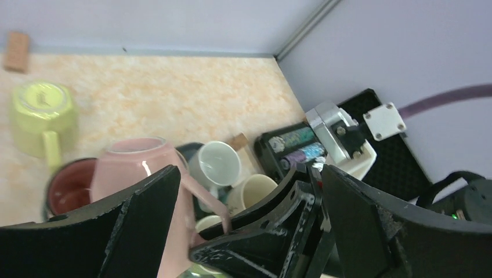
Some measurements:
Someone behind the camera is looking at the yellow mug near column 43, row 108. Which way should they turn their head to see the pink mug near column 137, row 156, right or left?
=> Right.
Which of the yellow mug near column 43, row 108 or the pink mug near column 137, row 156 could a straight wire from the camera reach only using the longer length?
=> The yellow mug.
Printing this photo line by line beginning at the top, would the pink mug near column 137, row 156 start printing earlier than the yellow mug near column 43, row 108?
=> No.
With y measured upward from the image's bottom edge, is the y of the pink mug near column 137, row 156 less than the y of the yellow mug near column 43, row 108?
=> Yes.
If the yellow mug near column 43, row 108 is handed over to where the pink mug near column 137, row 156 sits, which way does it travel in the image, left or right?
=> Right.
